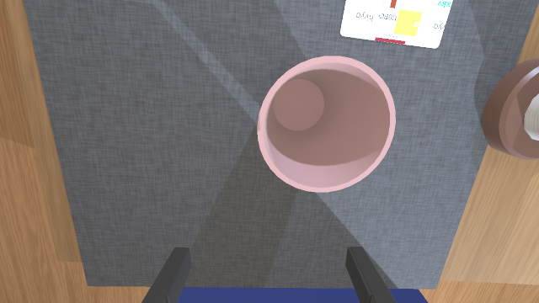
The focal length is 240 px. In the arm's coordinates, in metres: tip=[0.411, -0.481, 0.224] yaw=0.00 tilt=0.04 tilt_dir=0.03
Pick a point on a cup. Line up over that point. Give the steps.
Cup: at (326, 124)
Spot straight below the gripper: (262, 159)
Offset right in the picture ≈ 0.053 m
Offset up in the picture ≈ 0.039 m
Picture right, in the arm's axes = (cos(yaw), sin(yaw)) = (cos(0.00), sin(0.00)) = (1.000, 0.000)
Picture up, in the arm's axes = (-sin(yaw), cos(yaw)) = (0.000, 1.000)
Move = offset right · picture right + offset up · picture up = 0.053 · (1.000, 0.000) + 0.039 · (0.000, 1.000) = (0.053, 0.039) m
New position = tip + move = (0.411, -0.481) + (0.053, 0.039) = (0.464, -0.442) m
Distance to move = √(0.053² + 0.039²) = 0.066 m
Lined up before the move (within 0.02 m)? 0.066 ≥ 0.02, so no
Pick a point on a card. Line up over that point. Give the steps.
Card: at (397, 21)
Spot straight below the gripper: (262, 159)
Offset right in the picture ≈ 0.110 m
Offset up in the picture ≈ 0.119 m
Picture right, in the arm's axes = (cos(yaw), sin(yaw)) = (cos(0.00), sin(0.00)) = (1.000, 0.000)
Picture up, in the arm's axes = (-sin(yaw), cos(yaw)) = (0.000, 1.000)
Move = offset right · picture right + offset up · picture up = 0.110 · (1.000, 0.000) + 0.119 · (0.000, 1.000) = (0.110, 0.119) m
New position = tip + move = (0.411, -0.481) + (0.110, 0.119) = (0.521, -0.362) m
Distance to move = √(0.110² + 0.119²) = 0.162 m
Lined up before the move (within 0.02 m)? 0.162 ≥ 0.02, so no
